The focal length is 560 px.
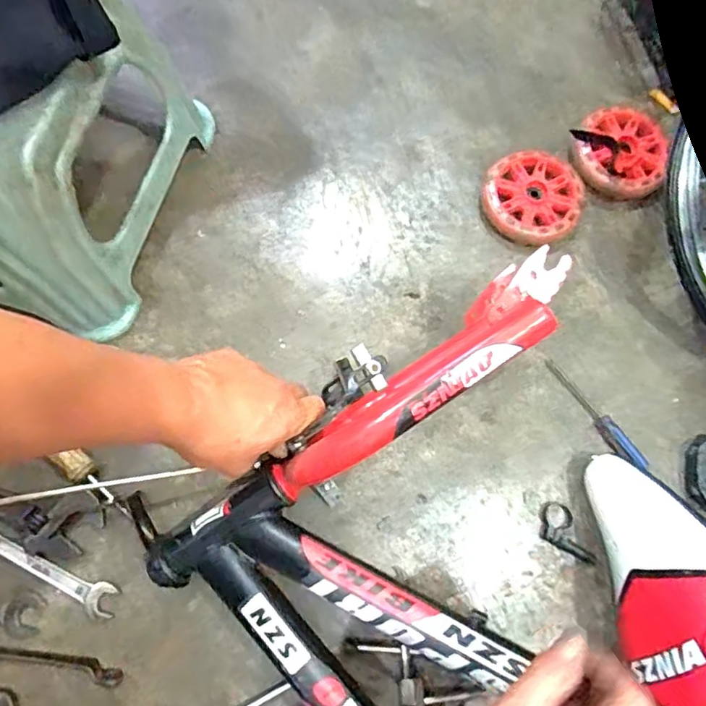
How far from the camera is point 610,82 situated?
0.633 m

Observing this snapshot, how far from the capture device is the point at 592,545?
498mm

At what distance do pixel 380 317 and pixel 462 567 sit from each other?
24.2 centimetres

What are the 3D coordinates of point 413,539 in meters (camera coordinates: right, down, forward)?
(0.054, 0.166, 0.499)

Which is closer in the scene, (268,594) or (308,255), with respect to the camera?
(268,594)

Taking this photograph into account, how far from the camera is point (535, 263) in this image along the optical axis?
15.94 inches

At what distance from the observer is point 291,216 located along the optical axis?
58.0 cm

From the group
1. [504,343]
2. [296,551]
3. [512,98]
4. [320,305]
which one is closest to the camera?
[504,343]

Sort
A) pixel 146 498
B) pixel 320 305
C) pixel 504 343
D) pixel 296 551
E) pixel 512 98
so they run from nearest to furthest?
pixel 504 343
pixel 296 551
pixel 146 498
pixel 320 305
pixel 512 98

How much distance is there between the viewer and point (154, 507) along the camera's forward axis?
0.495 metres

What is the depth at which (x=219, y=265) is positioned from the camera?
0.564 meters

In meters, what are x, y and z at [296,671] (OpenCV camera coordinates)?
(-0.042, 0.238, 0.420)

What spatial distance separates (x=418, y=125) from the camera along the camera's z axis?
613mm

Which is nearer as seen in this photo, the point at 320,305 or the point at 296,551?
the point at 296,551

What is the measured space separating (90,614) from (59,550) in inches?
2.36

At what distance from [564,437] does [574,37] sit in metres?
0.462

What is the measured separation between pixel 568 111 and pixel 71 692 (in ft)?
2.413

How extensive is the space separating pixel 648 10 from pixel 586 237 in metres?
0.286

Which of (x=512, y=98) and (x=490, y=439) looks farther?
(x=512, y=98)

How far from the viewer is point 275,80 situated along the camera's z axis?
2.055ft

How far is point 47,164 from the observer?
391 millimetres

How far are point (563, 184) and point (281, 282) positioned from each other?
0.306m

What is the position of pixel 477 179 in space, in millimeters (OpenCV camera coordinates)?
(132, -184, 596)
